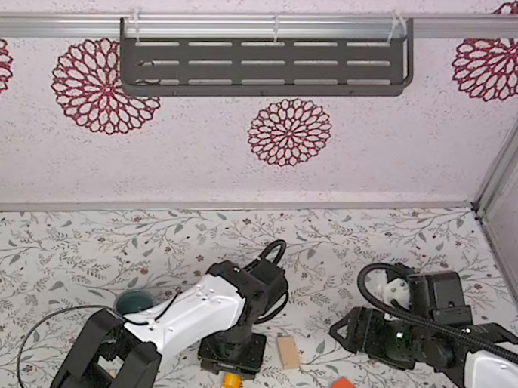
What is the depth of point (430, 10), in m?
0.950
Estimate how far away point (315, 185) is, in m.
1.260
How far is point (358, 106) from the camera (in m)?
1.102
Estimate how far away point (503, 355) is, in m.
0.600
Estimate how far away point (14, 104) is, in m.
1.083
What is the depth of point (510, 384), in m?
0.566
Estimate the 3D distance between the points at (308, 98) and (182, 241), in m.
0.381
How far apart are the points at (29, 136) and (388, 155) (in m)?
0.747
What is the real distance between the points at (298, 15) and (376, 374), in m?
0.632
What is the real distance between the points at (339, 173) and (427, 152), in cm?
18.2
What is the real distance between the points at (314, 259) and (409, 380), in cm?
30.5
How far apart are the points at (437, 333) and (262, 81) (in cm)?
51.2
